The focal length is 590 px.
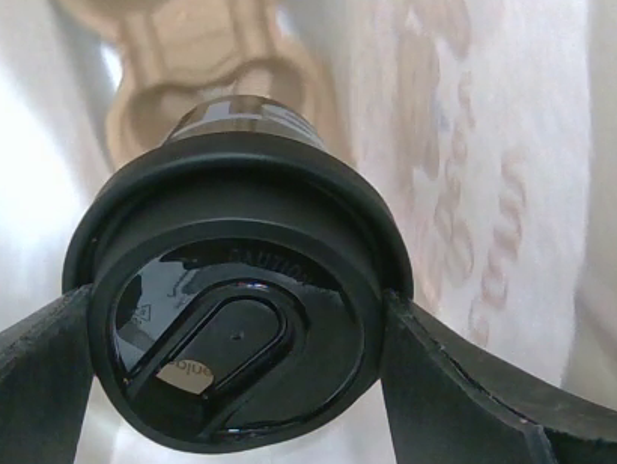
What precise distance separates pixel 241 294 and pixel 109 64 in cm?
20.6

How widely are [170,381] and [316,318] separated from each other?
0.134 ft

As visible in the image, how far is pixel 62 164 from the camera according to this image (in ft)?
0.950

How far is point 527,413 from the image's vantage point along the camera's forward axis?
76mm

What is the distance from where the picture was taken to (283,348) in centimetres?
14.1

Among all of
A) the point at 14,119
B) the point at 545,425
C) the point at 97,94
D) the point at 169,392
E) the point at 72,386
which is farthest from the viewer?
the point at 97,94

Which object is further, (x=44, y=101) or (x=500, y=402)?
(x=44, y=101)

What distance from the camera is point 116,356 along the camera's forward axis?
5.46 inches

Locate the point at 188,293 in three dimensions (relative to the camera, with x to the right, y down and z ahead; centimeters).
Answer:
(-2.7, 1.4, 13.3)

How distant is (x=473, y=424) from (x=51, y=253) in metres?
0.263

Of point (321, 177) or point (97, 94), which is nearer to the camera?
point (321, 177)

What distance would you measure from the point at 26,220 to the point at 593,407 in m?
0.273

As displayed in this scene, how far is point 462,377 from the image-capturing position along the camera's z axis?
0.304 ft

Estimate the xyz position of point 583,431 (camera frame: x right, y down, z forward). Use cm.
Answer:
(2.9, 2.1, 6.6)

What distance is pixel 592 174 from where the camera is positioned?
0.342 metres

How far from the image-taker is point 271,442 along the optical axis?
0.154 m

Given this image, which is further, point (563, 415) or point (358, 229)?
point (358, 229)

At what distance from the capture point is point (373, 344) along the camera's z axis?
141mm

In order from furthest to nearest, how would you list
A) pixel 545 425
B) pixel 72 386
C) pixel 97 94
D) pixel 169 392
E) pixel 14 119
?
pixel 97 94, pixel 14 119, pixel 169 392, pixel 72 386, pixel 545 425

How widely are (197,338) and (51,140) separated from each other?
19.0 centimetres

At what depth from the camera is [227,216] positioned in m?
0.123

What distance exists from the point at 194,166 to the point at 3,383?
0.198 ft

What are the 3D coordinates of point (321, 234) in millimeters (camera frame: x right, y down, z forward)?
(2, 0, 127)
